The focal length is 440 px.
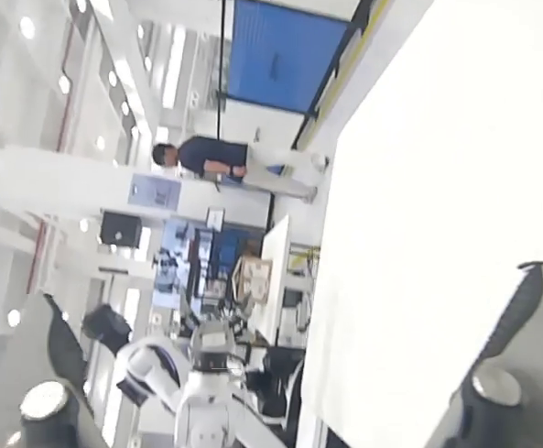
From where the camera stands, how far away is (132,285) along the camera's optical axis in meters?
6.095

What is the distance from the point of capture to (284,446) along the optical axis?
1.962m

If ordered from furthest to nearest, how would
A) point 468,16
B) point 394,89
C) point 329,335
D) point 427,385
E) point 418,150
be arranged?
point 329,335 > point 394,89 > point 418,150 > point 468,16 > point 427,385

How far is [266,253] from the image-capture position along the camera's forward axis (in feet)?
7.709

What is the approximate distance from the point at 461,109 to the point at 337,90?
3.131m

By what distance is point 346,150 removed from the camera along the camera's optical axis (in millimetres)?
843

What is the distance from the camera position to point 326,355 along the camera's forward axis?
711 millimetres

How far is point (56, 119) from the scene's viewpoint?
5632 millimetres

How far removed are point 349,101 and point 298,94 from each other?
2.705 feet

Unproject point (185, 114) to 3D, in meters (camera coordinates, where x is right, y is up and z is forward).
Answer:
(-1.136, 1.489, 5.947)

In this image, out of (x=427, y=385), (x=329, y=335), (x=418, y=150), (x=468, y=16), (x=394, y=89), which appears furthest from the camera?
(x=329, y=335)

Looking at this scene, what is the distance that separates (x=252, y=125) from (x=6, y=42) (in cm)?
286.5

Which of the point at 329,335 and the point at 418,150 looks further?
the point at 329,335

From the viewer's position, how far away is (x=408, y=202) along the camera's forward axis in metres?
0.511

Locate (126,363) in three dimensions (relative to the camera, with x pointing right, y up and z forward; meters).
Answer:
(-0.628, -0.619, 1.786)

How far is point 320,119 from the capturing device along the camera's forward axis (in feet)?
12.532

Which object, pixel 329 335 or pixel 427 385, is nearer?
pixel 427 385

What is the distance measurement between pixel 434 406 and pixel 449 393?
1.02 inches

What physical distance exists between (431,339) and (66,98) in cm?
625.0

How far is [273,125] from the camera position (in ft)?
13.961

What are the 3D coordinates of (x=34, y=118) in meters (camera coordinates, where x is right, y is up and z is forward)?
(-2.792, 1.239, 5.112)

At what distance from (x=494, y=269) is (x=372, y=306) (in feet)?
0.798

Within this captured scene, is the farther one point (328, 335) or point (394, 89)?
point (328, 335)
